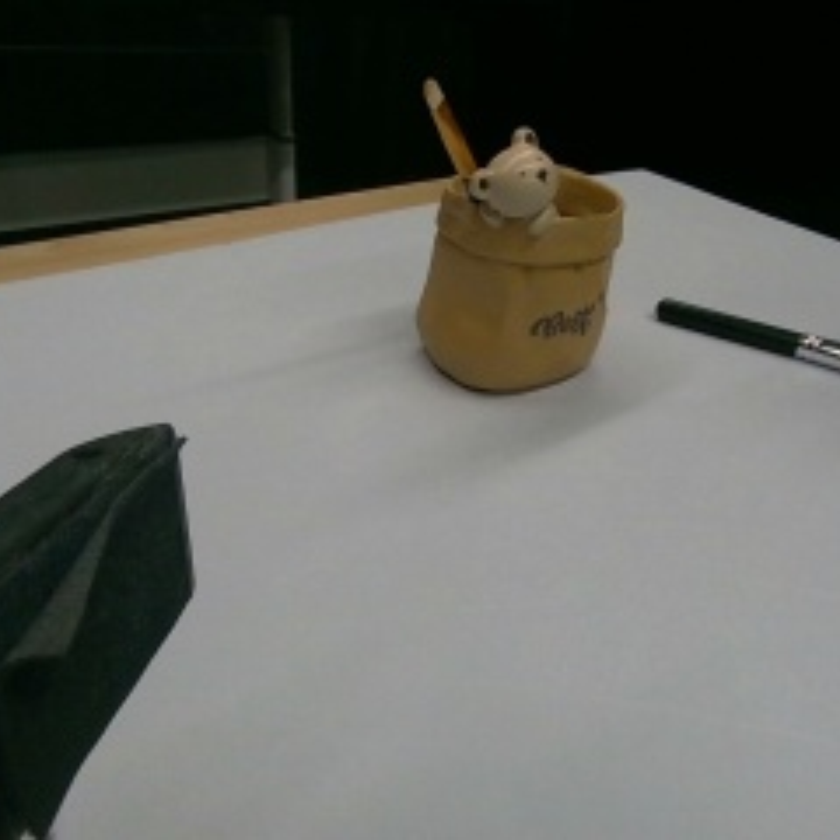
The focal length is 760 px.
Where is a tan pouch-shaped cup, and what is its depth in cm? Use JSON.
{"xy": [523, 288], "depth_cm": 30.3}
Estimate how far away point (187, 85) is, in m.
1.60
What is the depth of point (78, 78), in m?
1.49
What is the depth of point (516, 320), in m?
0.31
